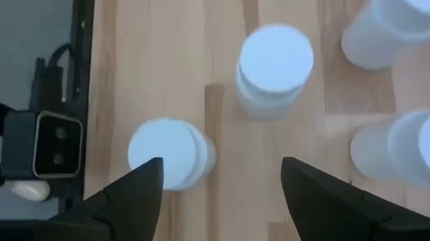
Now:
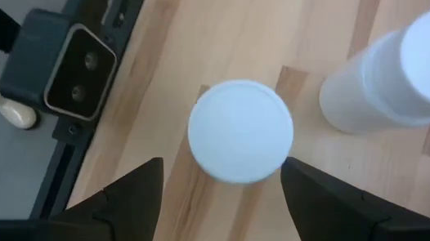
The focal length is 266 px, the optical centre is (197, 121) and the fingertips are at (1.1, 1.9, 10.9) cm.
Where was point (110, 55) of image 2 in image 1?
[76, 123]
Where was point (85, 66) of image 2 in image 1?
[58, 138]
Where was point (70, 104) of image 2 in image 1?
[55, 169]
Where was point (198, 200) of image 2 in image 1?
[175, 206]
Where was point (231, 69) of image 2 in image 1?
[168, 101]
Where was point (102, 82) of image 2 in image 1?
[77, 144]
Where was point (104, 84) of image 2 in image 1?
[78, 145]
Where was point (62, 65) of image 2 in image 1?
[39, 144]
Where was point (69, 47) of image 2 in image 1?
[40, 130]
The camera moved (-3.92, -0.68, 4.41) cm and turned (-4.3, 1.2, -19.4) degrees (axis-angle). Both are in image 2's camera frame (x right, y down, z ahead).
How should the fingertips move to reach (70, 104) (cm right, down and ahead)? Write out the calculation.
Same point in image 1: (55, 169)
Lens distortion: small
With the camera's turn undone = (55, 169) rotated by (4.3, -1.2, 19.4) degrees = (44, 98)
Parallax in x = 44 - 70 = -26 px
Pixels from centre = 44 - 197 = -153 px
Depth = (focal length * move right - pixels from centre * move ahead) / parallax = (266 * (-3.92) - (-153) * 4.41) / (-26) = (-1042.72 - (-674.73)) / (-26) = -367.99 / (-26) = 14.2 cm
Right of the camera = (x - centre x) * depth / focal length = (70 - 197) * 14.2 / 266 = -6.8 cm
Down from the camera = (y - centre y) * depth / focal length = (104 - 121) * 14.2 / 266 = -0.9 cm
From the fingertips = (right, down, depth) - fingertips = (-6.8, -0.9, 14.2) - (1.1, 1.9, 10.9) = (-7.9, -2.8, 3.3) cm
Between the fingers? no
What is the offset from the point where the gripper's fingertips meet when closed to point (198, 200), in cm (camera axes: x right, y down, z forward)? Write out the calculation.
Same point in image 1: (175, 206)
Lens distortion: small
With the camera's turn undone = (175, 206) rotated by (4.3, -1.2, 19.4) degrees = (147, 172)
Parallax in x = 147 - 198 = -51 px
Pixels from centre = 147 - 197 = -50 px
Depth = (focal length * move right - pixels from centre * move ahead) / parallax = (266 * (-3.92) - (-50) * 4.41) / (-51) = (-1042.72 - (-220.5)) / (-51) = -822.22 / (-51) = 16.1 cm
Right of the camera = (x - centre x) * depth / focal length = (198 - 197) * 16.1 / 266 = 0.1 cm
Down from the camera = (y - centre y) * depth / focal length = (200 - 121) * 16.1 / 266 = 4.8 cm
From the fingertips = (right, down, depth) - fingertips = (0.1, 4.8, 16.1) - (1.1, 1.9, 10.9) = (-1.0, 2.9, 5.2) cm
Between the fingers? no
